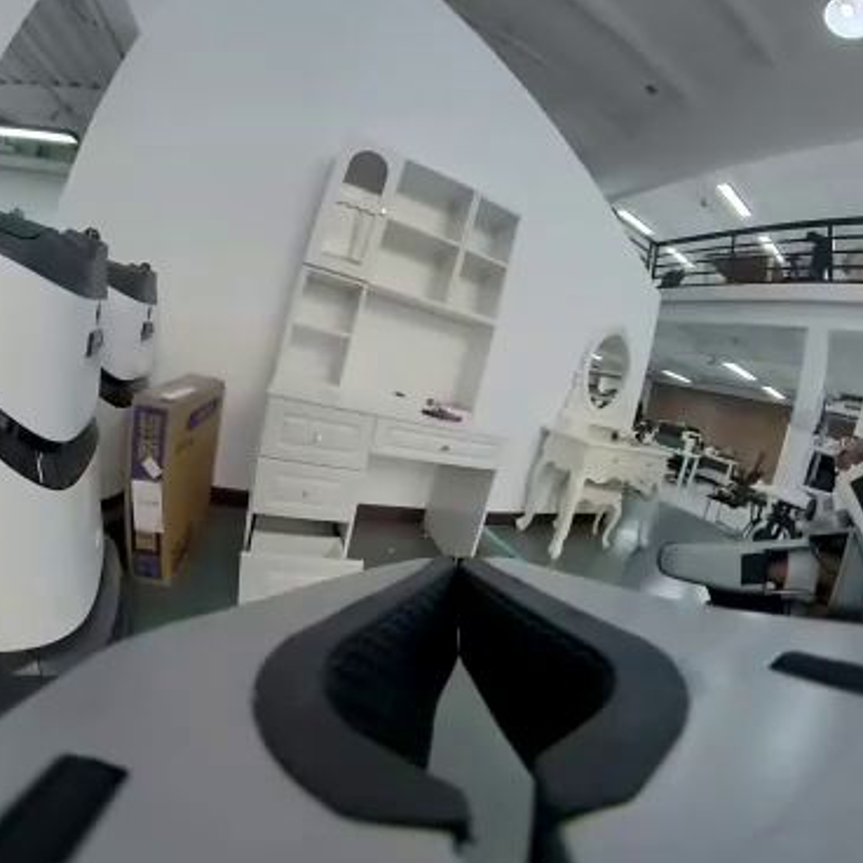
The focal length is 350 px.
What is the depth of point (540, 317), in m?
2.23
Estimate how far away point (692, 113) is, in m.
3.63
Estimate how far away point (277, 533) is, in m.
1.24
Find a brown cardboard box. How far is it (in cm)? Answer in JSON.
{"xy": [174, 420], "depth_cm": 92.5}
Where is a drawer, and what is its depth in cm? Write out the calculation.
Location: (303, 432)
Edges: (266, 427), (370, 443)
Size in pixels = √((370 − 266)² + (443 − 427)²) = 105 px
Physical size ≈ 37.1 cm
Depth = focal length × physical size ÷ size in pixels = 350 × 37.1 ÷ 105 = 123.7 cm
